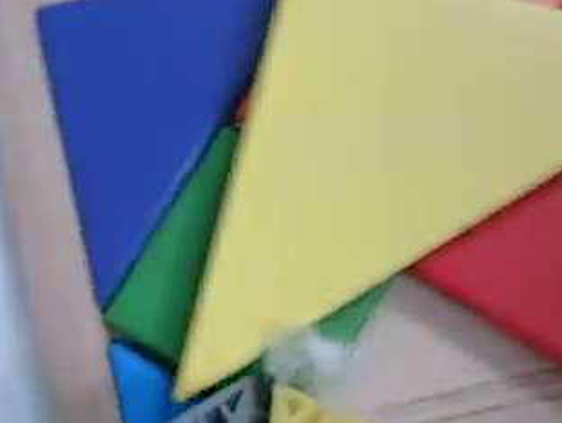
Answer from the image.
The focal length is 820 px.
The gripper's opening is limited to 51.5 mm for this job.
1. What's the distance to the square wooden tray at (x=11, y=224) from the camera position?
13.7 cm
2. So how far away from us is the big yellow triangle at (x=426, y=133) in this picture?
12.3 cm
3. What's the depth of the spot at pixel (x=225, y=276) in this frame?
12.1 cm
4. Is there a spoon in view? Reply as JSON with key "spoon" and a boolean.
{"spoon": false}
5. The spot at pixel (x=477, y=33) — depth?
12.5 cm
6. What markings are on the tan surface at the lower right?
Dark lines run across it.
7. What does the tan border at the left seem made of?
It seems to be made of wood.
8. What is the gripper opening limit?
51.5 mm
